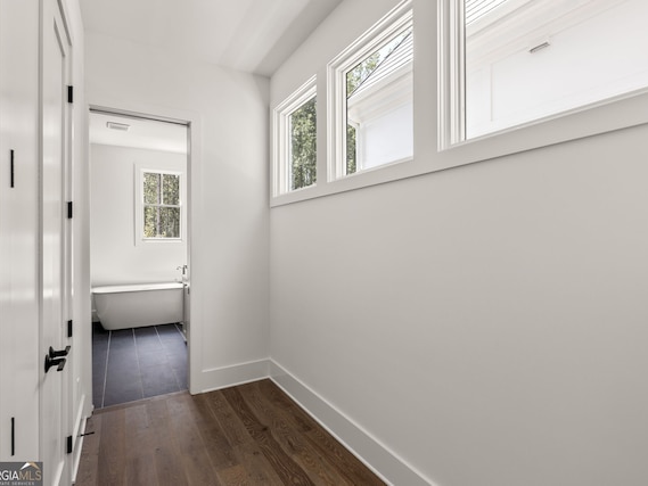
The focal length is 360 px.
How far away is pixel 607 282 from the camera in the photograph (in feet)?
3.50

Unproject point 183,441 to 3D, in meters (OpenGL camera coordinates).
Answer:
(-0.88, -1.25, -2.34)

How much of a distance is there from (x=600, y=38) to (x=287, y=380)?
2856 mm

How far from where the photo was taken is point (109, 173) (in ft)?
18.6

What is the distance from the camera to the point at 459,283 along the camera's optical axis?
1536 mm

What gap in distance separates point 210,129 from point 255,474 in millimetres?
2561

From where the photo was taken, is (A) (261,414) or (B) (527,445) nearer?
(B) (527,445)

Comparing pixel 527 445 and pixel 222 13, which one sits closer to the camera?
pixel 527 445

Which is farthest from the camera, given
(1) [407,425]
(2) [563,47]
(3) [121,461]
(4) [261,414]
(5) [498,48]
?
(4) [261,414]

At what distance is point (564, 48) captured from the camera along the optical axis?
4.14ft

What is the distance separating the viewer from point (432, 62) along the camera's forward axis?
5.52 feet

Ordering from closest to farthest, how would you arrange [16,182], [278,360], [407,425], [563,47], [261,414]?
1. [16,182]
2. [563,47]
3. [407,425]
4. [261,414]
5. [278,360]

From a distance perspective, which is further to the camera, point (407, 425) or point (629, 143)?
point (407, 425)

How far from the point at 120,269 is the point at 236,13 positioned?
4584 millimetres

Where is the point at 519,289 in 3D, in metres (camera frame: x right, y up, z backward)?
(0.71, -0.17, -1.31)

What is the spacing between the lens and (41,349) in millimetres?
1296

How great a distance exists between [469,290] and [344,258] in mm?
954

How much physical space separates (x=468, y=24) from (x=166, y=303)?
5.07m

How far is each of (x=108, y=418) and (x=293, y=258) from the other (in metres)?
1.73

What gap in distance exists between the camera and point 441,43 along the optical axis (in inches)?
65.2

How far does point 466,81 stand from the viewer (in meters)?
1.63

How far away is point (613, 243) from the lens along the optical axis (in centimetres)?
105

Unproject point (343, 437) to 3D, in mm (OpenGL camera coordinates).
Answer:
(123, -1215, -2273)
